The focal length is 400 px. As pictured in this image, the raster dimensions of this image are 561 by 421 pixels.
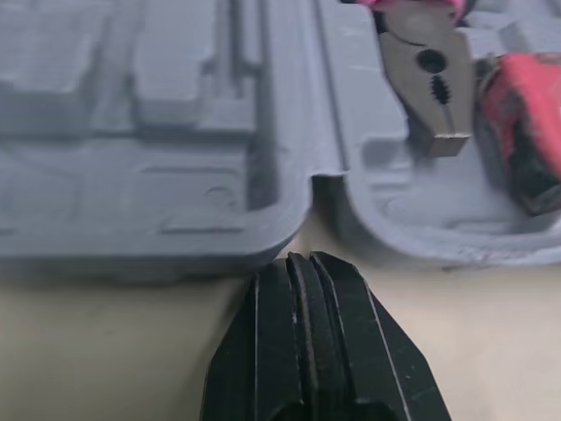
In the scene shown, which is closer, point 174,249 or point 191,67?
point 174,249

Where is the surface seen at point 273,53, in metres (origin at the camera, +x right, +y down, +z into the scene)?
(-0.002, -0.042, 0.109)

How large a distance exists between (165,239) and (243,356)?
0.032 metres

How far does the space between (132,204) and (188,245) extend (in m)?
0.018

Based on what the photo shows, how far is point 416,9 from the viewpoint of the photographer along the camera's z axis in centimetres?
13.0

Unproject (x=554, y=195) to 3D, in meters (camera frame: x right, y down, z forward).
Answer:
(0.066, -0.004, 0.097)

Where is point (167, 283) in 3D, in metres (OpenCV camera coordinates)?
(-0.026, 0.017, 0.093)

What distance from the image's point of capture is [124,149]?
9.8 centimetres

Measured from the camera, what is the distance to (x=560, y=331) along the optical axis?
10.5cm

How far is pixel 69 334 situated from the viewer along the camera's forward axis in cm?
8.6

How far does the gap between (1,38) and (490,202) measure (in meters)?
0.134

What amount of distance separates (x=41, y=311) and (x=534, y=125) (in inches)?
4.90

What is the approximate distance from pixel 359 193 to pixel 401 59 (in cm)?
5.2

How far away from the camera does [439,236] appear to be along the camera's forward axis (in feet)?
0.297

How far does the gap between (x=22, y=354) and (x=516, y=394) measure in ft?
0.370

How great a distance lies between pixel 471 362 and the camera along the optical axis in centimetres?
9.8

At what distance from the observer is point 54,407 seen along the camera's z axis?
0.263 feet

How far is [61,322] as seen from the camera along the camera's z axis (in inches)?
3.42

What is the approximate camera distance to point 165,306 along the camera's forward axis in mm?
90

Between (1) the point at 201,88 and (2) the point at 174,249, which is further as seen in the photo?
(1) the point at 201,88
